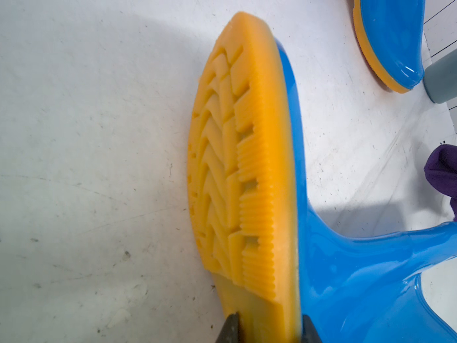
Query: Where is the tread at (227, 164) left-right relative to the gripper fingers, and how far? Give it in cm. Return JSON. Use signs: + is right.
Result: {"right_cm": -1}
Query: What's the distance from my viewpoint to the tread at (227, 164)? Give it in cm. Return JSON.
Result: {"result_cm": 7}
Query: What's the tool-frame vertical offset between the gripper's line and the tread at (227, 164)? Give it in cm. Return JSON. Use signs: + is up.
Result: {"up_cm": 6}
